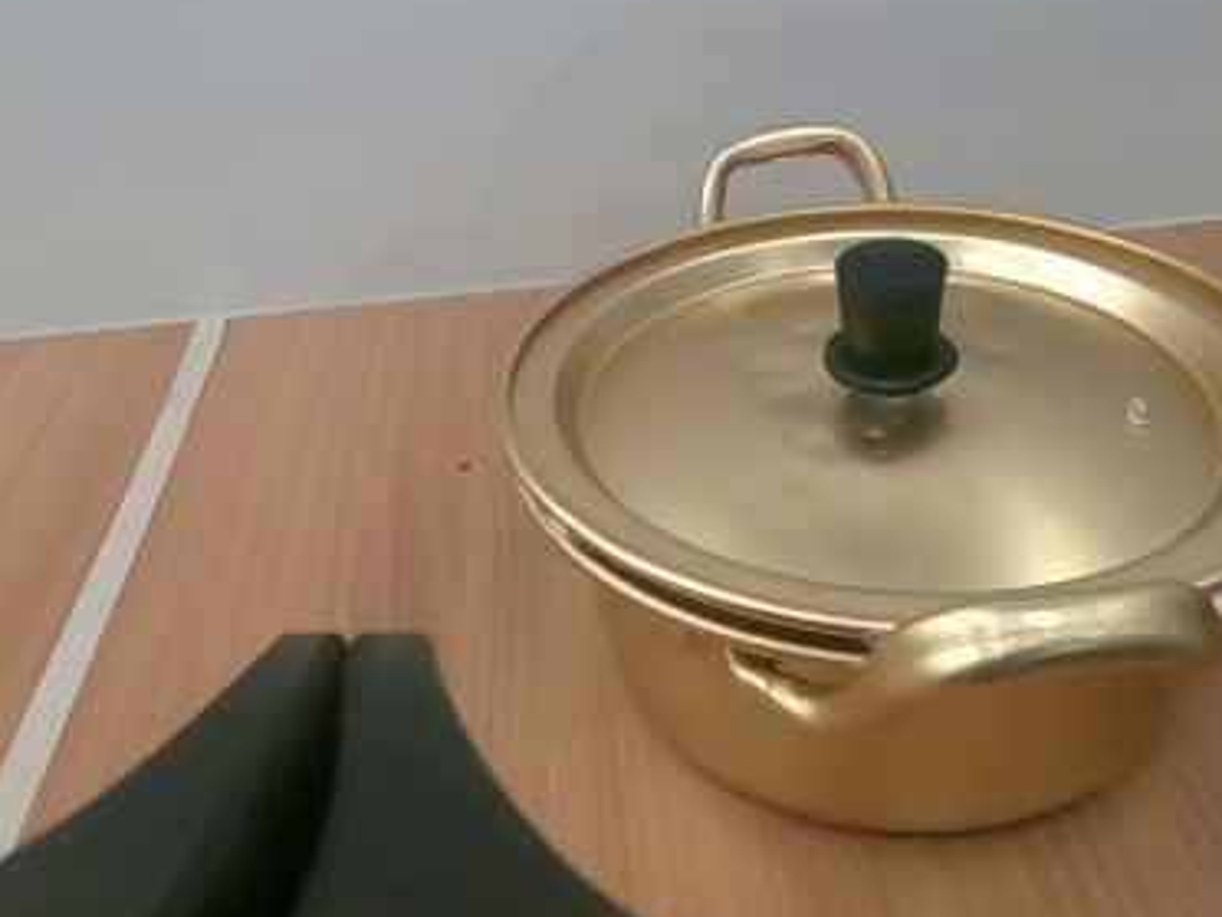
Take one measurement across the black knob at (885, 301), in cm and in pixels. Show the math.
True size ≈ 3.3 cm
Endpoints: (880, 240), (895, 397)
Apparent size = √((895 − 880)² + (397 − 240)²) = 158 px
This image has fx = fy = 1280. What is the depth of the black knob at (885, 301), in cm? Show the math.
Distance = focal length × true size ÷ apparent size = 1280 × 3.3 ÷ 158 = 26.7 cm
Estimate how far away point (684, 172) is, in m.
0.476
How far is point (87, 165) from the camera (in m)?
0.481
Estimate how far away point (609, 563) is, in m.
0.242
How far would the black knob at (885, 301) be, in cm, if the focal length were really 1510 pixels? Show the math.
Distance = focal length × true size ÷ apparent size = 1510 × 3.3 ÷ 158 = 31.5 cm
